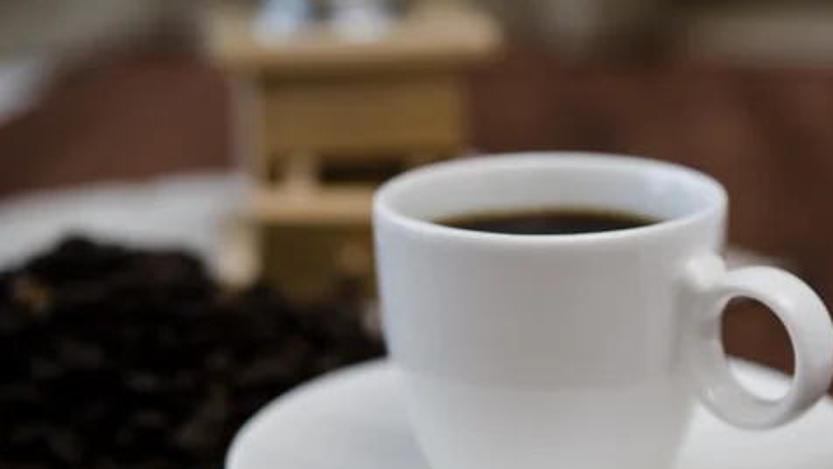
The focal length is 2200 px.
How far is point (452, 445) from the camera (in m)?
0.47
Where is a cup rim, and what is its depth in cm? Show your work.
Pixel: (541, 161)
Edge pixels: (373, 200), (727, 196)
Span in pixels = √((727 - 373)² + (200 - 196)²) = 354 px
Actual span ≈ 7.8 cm
Distance from the camera = focal length × actual span / span in pixels = 2200 × 7.8 / 354 = 48.5 cm
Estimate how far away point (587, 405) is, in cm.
45.4
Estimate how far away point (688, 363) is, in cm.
46.5
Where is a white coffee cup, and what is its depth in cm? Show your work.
Pixel: (573, 331)
Edge pixels: (380, 303), (832, 370)
Span in pixels = √((832 - 380)² + (370 - 303)²) = 457 px
Actual span ≈ 9.5 cm
Distance from the camera = focal length × actual span / span in pixels = 2200 × 9.5 / 457 = 45.7 cm
